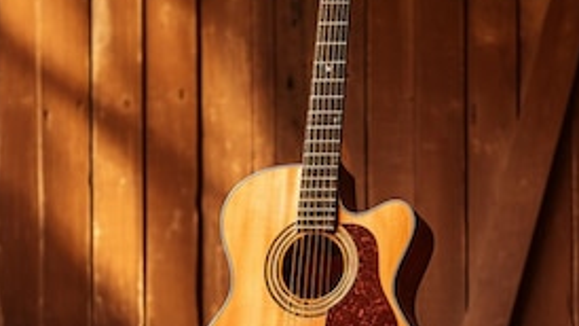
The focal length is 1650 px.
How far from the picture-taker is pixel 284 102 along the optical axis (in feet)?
15.1

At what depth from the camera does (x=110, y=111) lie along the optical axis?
4.69m

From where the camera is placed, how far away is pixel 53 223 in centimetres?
470

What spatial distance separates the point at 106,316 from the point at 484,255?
1.07 m

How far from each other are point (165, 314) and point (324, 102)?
108 cm

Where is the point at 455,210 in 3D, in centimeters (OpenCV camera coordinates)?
(46, 13, 452)

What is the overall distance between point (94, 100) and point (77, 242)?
400mm

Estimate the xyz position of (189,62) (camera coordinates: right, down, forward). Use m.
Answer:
(-0.28, -0.28, 4.67)

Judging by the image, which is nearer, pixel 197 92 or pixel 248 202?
pixel 248 202

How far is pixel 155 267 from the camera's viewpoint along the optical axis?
4638 millimetres

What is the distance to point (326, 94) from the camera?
150 inches

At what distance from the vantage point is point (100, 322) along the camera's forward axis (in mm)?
4650

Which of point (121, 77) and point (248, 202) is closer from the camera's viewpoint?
point (248, 202)

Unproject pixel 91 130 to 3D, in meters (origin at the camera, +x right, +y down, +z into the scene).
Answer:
(-0.55, -0.09, 4.70)

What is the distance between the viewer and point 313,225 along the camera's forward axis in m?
3.67

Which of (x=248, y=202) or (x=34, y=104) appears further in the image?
(x=34, y=104)

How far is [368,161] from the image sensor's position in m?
4.56

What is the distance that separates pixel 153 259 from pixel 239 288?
3.20 feet

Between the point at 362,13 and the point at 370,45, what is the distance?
9cm

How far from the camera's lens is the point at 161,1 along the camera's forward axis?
15.4 ft

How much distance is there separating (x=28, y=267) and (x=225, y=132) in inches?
26.4
